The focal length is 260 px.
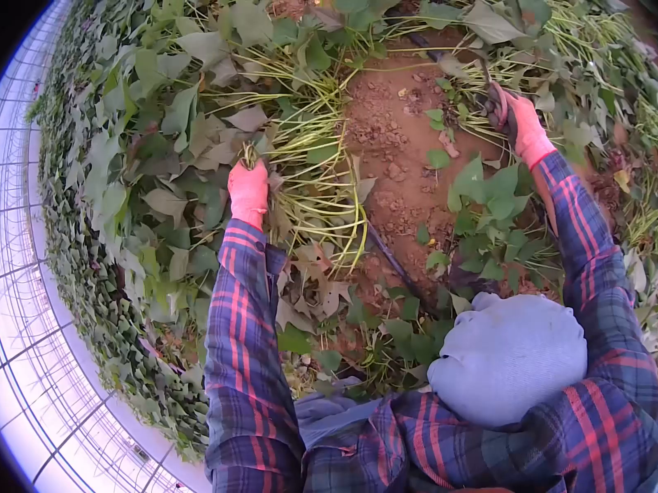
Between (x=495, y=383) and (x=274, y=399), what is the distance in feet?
0.709

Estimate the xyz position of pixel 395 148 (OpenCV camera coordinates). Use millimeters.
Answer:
(137, -209, 497)

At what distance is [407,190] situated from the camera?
0.507 meters

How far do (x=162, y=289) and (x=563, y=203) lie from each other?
29.44 inches

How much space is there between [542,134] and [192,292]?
700mm

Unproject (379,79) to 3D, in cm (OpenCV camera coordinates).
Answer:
(9.8, -35.2, 44.3)

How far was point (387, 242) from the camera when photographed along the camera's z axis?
570mm

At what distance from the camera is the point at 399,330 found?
0.425 meters

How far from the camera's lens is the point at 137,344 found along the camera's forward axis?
0.951m

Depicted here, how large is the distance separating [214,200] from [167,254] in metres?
0.132

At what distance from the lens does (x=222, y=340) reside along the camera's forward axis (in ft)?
0.861

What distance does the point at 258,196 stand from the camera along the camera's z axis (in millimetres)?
372

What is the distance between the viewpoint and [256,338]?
279 mm

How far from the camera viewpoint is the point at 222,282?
1.018 ft

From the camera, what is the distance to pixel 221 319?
27.4 cm

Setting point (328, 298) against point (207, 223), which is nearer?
point (207, 223)

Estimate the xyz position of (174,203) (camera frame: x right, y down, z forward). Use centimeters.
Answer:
(-26.9, -7.5, 37.8)

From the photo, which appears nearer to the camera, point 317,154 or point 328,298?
point 317,154

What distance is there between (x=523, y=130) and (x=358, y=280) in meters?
0.452

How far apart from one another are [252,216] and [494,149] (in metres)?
0.473
